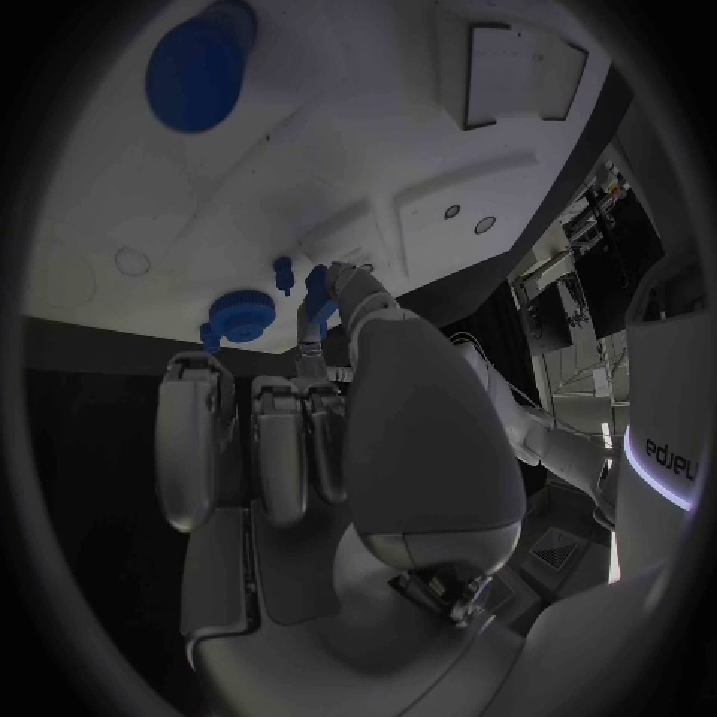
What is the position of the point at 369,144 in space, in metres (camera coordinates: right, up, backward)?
(0.008, 0.082, -0.077)

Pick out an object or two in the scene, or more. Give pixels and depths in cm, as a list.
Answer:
- small blue peg (283, 269): 13.4 cm

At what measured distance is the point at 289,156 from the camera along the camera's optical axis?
2.80 inches

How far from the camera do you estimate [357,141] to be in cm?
7.4

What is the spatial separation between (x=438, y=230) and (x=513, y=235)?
0.132 m

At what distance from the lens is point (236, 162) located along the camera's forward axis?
0.061 metres

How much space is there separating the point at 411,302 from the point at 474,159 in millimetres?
232

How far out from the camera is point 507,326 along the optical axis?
1.156 metres

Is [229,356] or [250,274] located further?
[229,356]

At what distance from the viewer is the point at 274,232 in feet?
0.361

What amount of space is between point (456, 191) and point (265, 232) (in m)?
0.128

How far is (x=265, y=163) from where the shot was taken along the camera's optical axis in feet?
0.228

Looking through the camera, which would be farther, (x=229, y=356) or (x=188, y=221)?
(x=229, y=356)

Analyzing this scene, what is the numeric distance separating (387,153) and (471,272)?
0.250 meters

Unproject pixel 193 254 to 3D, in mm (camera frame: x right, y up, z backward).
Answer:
(-99, 50, -94)

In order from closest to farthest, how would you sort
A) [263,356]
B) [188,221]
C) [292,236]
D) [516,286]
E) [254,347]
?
[188,221] → [292,236] → [254,347] → [263,356] → [516,286]

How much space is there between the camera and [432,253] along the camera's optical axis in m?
0.181

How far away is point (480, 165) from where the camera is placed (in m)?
0.093
